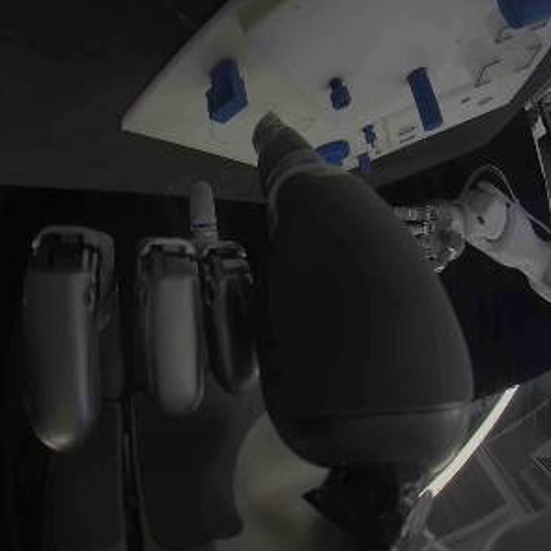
- Please report the distance between the lens and the spot at 202,141.
- 20.4 centimetres
- Find the distance between the spot at 96,105 and the camera.
- 12.3 centimetres
- What is the direct line distance between the spot at 277,60 and the spot at 96,105?
- 12.3 centimetres
